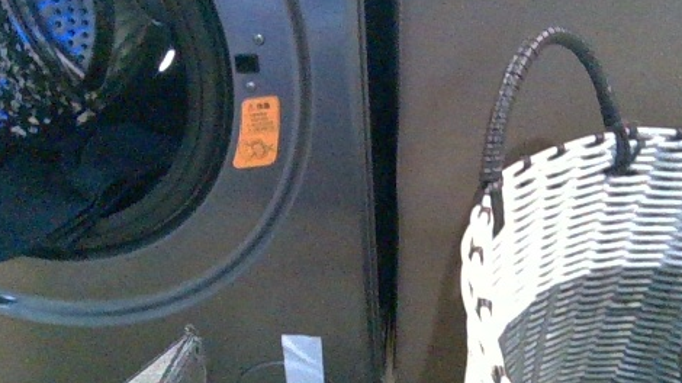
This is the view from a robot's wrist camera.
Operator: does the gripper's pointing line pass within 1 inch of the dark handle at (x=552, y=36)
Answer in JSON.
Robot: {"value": false}
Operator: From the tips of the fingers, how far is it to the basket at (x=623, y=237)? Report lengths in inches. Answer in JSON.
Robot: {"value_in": 15}
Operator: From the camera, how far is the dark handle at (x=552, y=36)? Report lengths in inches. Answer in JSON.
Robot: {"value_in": 13}
